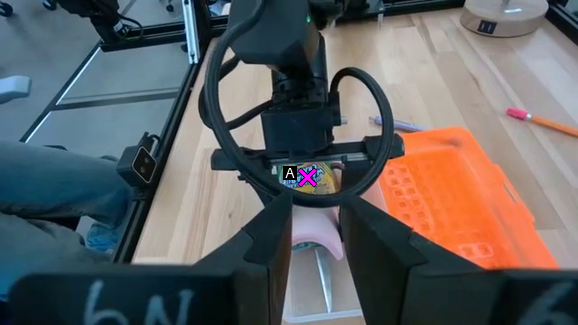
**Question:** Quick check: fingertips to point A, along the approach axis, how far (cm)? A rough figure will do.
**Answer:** 11

